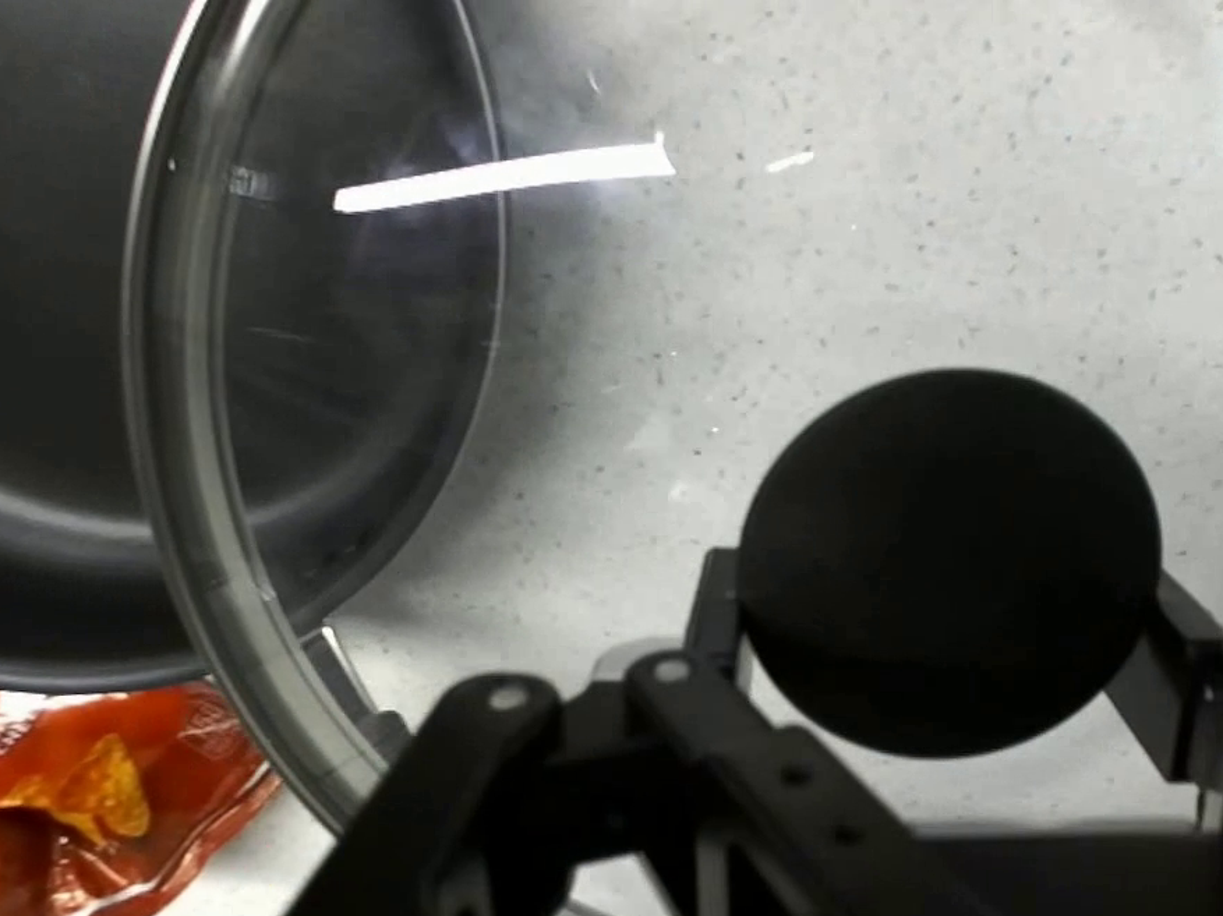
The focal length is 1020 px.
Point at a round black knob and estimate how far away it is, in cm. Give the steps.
Location: (950, 559)
Endpoints: (739, 563), (1159, 563)
Span in pixels = 1159 − 739 = 420 px
True span ≈ 5.8 cm
Depth = focal length × true span ÷ span in pixels = 1020 × 5.8 ÷ 420 = 14.1 cm
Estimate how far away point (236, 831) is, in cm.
35.3
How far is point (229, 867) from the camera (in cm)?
39.4
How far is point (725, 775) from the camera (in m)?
0.09
